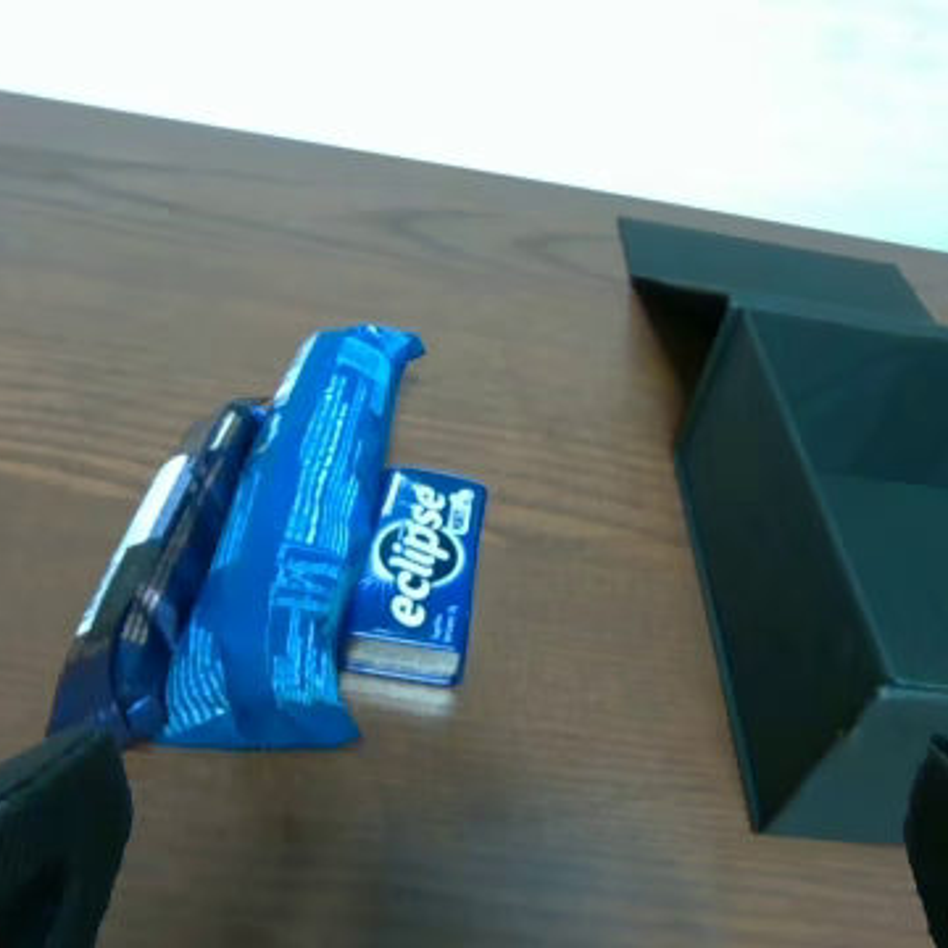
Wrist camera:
Question: Facing the camera, which way do I nudge the blue packet located at (409, 609) so it gets nearer the long blue wrapper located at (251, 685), my right or left?
Answer: right

Question: If I exchange the positions of the long blue wrapper and the blue packet located at (409, 609), which way does the blue packet located at (409, 609) travel in this photo, left or right?
Answer: left

